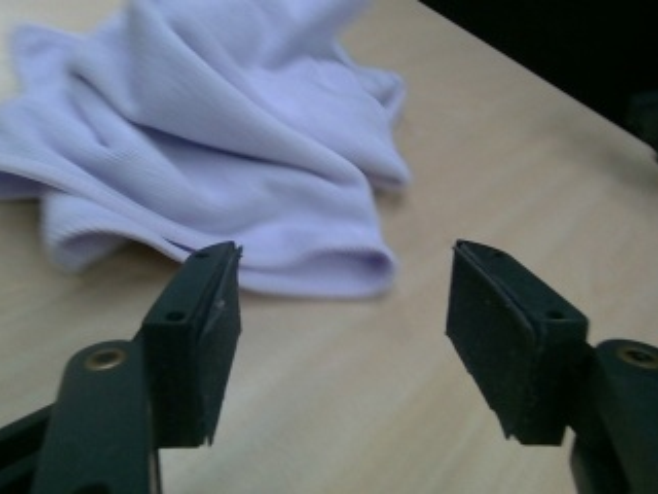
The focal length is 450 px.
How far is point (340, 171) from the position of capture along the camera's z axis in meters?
0.236

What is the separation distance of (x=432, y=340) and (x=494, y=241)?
0.364ft

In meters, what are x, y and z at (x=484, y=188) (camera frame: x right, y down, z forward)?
(0.118, -0.045, 0.349)

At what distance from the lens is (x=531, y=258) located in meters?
0.306

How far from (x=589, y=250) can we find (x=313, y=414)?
0.893 feet

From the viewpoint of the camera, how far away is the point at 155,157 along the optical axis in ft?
0.623

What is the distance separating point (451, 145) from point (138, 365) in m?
0.355

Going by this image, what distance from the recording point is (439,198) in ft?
1.031

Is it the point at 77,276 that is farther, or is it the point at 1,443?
the point at 77,276

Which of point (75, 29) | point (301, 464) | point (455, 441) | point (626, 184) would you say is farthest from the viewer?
point (626, 184)

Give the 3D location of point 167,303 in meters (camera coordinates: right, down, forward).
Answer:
(-0.028, 0.010, 0.076)

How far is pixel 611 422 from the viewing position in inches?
2.42

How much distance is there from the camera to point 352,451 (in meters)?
0.168

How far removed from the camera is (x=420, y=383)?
0.660 ft

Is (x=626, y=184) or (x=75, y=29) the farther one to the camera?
(x=626, y=184)

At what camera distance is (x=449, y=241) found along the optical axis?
283 mm

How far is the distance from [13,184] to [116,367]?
151 mm

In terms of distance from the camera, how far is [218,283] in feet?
0.280

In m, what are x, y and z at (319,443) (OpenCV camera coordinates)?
(-0.004, 0.073, 0.165)

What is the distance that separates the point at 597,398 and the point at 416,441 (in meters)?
0.128

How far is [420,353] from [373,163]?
11.4 centimetres

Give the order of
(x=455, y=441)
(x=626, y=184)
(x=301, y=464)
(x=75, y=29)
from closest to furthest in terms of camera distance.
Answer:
1. (x=301, y=464)
2. (x=455, y=441)
3. (x=75, y=29)
4. (x=626, y=184)

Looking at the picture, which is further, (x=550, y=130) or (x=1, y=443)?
(x=550, y=130)
